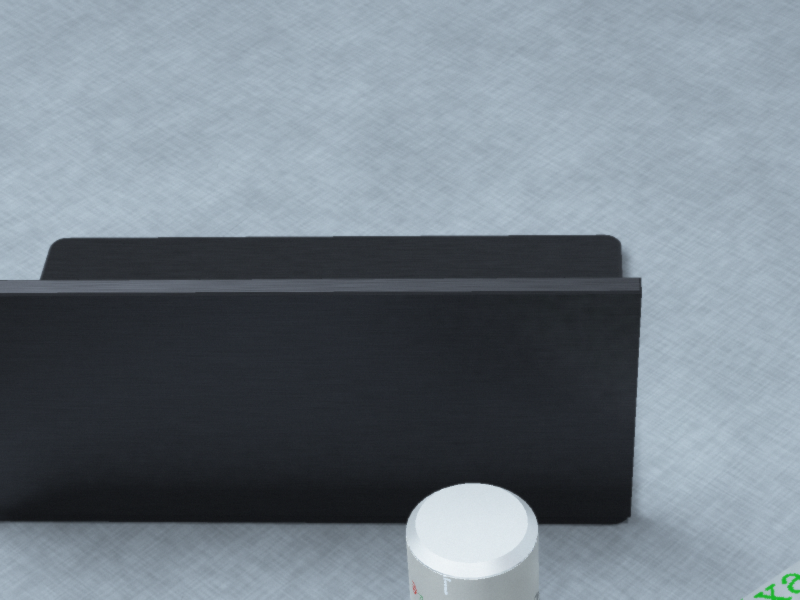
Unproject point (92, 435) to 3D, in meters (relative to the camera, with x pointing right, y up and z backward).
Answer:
(-0.141, -0.062, -0.976)

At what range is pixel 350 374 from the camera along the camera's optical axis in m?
0.92

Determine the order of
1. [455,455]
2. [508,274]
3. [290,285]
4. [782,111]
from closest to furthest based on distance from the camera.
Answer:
[290,285] → [455,455] → [508,274] → [782,111]

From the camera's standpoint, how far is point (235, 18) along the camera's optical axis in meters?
1.42

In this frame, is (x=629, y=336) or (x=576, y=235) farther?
(x=576, y=235)

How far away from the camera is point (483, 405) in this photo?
938 mm

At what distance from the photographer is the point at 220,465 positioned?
1.00m

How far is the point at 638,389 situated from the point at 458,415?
0.620ft

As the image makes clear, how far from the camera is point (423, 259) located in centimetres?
118.4

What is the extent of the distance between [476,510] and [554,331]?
84 millimetres

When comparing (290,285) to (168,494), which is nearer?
(290,285)

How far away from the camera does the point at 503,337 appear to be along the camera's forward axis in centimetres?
88.8

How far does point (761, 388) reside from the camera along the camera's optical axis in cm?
110.3

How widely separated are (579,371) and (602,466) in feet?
0.29

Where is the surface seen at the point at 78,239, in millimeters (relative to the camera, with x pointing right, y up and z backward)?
(-184, 35, -1215)

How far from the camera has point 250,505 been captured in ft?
3.38

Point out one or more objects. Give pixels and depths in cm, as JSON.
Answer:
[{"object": "laptop", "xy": [318, 378], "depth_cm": 92.3}]

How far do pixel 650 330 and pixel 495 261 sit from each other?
97 mm
